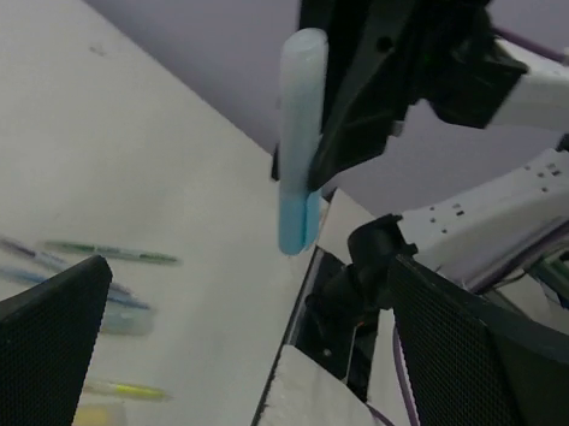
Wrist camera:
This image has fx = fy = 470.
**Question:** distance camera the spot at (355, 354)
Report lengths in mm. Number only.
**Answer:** 601

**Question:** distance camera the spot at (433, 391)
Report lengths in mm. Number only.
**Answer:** 111

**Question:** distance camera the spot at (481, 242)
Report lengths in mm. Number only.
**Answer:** 518

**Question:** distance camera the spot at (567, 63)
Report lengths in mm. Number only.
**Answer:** 390

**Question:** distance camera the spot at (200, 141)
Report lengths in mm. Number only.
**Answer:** 702

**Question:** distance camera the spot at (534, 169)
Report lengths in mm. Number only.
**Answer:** 505

